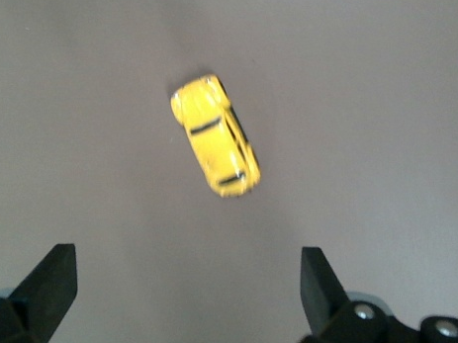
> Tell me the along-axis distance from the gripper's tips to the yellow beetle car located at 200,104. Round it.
6 in.
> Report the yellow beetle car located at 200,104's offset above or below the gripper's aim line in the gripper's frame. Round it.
2 in up.
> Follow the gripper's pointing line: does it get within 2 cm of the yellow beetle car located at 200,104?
Nope.
